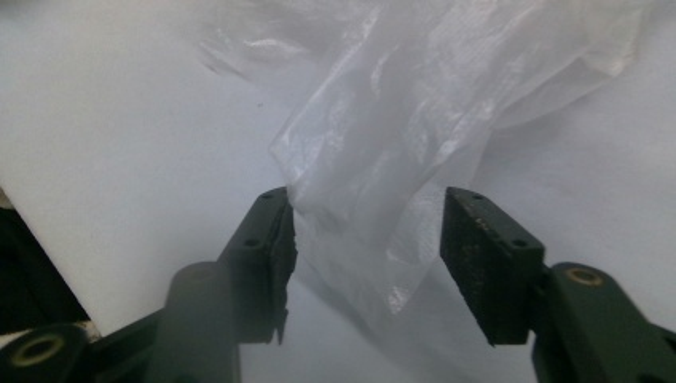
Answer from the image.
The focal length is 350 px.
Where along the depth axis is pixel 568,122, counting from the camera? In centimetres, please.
14.6 cm

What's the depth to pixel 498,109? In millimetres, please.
139 mm

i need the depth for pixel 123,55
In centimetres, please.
18.3 cm

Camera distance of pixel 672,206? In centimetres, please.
12.8 cm

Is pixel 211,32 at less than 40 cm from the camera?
Yes

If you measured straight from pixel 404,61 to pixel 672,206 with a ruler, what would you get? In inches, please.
4.6 in

